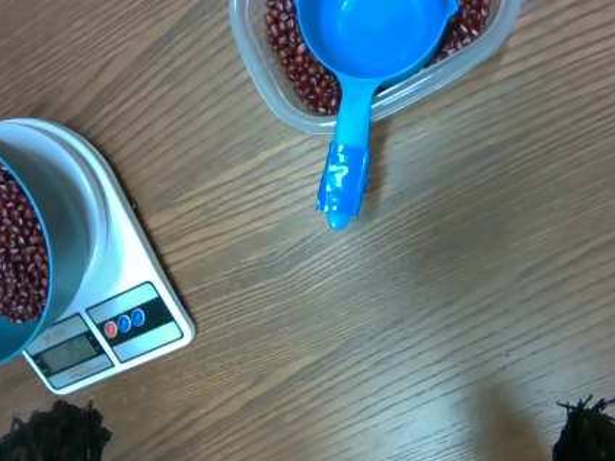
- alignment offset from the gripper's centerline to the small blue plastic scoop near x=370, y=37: right 2.3 centimeters and up 7.6 centimeters
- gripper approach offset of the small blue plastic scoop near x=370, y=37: 25.9 centimeters
